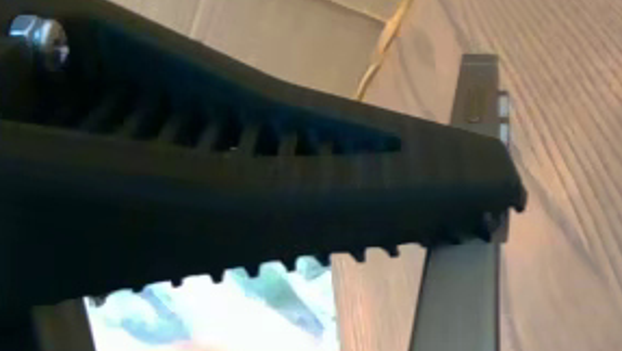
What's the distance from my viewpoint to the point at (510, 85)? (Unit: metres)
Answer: 0.430
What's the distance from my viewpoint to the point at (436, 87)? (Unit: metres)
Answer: 0.548
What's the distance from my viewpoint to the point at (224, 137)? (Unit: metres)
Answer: 0.092
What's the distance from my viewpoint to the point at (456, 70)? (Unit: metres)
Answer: 0.519
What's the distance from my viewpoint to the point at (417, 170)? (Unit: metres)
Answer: 0.075
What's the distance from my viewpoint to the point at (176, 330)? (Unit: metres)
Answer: 0.924
